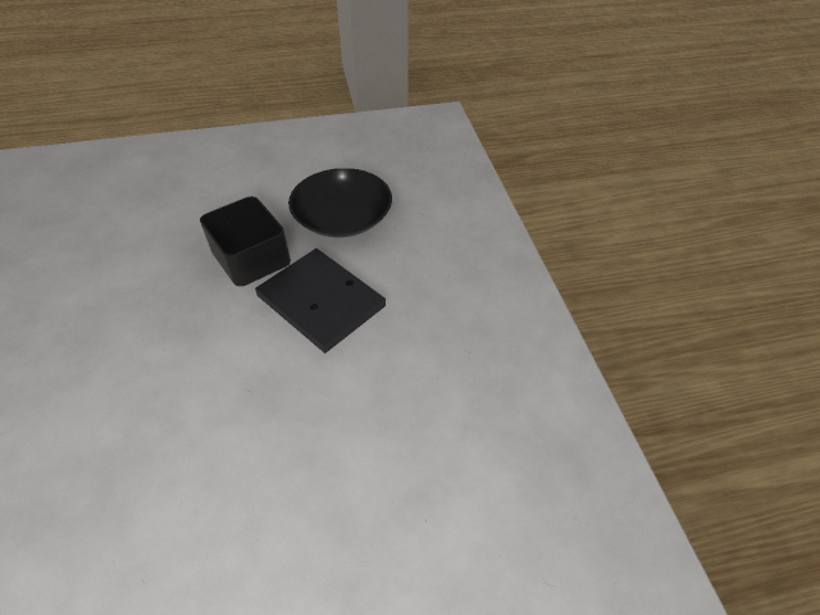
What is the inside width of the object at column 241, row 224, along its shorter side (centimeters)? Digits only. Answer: 5.6
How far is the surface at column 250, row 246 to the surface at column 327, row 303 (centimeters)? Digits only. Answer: 12.0
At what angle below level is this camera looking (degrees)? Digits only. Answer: 50
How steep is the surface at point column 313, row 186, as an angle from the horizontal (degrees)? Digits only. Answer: 53
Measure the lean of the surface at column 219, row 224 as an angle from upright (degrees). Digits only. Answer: 0
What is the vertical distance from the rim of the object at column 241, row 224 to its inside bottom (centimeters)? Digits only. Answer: 3.9
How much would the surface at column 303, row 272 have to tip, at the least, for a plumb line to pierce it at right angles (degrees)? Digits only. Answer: 0
